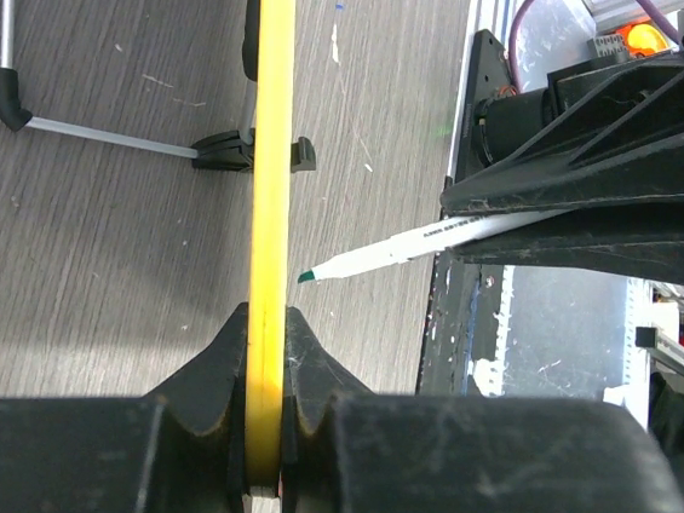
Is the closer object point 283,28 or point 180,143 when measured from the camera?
point 283,28

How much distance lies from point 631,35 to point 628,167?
0.695m

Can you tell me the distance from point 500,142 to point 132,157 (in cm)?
32.9

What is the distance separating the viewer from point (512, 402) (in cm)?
3.6

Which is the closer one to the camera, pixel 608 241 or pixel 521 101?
pixel 608 241

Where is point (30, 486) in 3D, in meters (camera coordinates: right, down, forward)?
(-0.018, 0.014, 0.028)

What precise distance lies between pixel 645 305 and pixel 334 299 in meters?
0.667

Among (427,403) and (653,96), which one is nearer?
(427,403)

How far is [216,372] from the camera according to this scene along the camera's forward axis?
91mm

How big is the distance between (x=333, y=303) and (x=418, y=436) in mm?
321

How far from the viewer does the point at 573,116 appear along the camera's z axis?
188 millimetres

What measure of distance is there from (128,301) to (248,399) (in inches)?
7.45

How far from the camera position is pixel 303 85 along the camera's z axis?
1.119ft

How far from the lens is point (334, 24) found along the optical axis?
36.6 centimetres

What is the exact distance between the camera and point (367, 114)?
0.388 metres

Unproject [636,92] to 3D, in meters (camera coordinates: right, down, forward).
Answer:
(0.095, -0.054, 0.183)

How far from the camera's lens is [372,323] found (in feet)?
1.256

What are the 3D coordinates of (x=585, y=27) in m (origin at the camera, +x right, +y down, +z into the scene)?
(0.312, -0.298, 0.718)

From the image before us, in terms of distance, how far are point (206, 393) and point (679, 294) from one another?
3.284 ft

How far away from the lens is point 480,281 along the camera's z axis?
49.3cm

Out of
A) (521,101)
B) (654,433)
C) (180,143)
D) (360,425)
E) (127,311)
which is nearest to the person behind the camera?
(360,425)

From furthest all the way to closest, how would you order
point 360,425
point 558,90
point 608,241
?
point 558,90 > point 608,241 > point 360,425

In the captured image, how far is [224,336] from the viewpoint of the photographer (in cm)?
11.2
